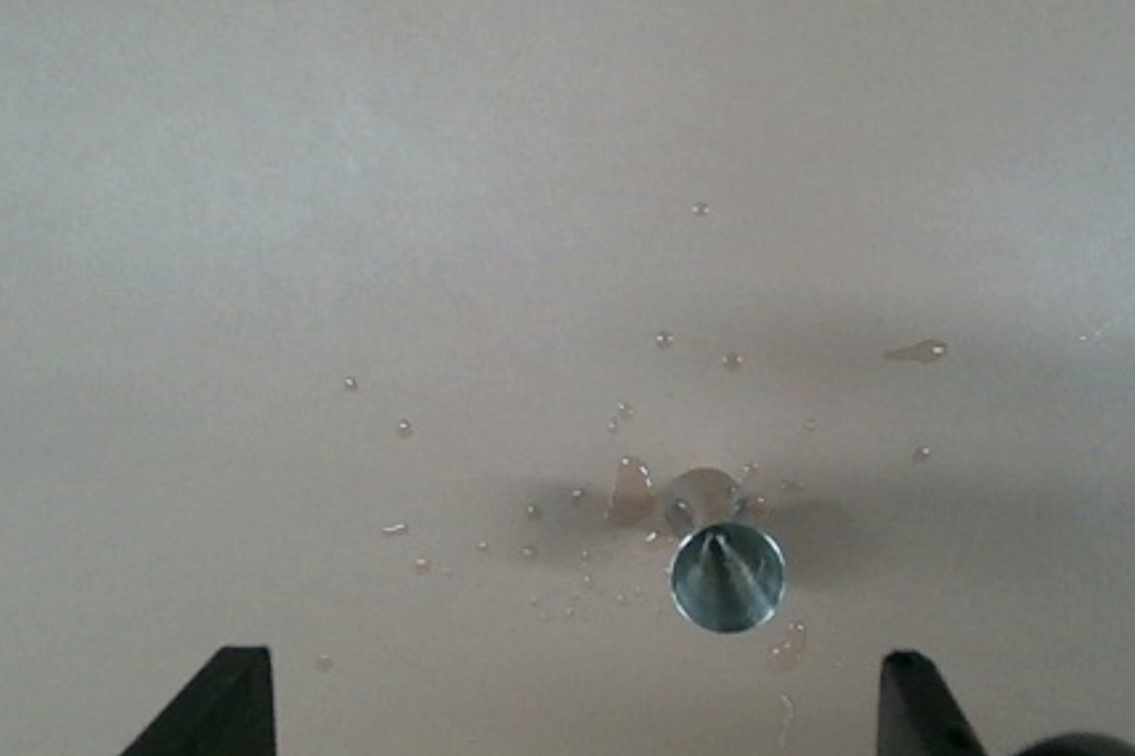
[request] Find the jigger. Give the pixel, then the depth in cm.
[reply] 730,579, 43.0 cm
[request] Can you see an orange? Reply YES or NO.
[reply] NO
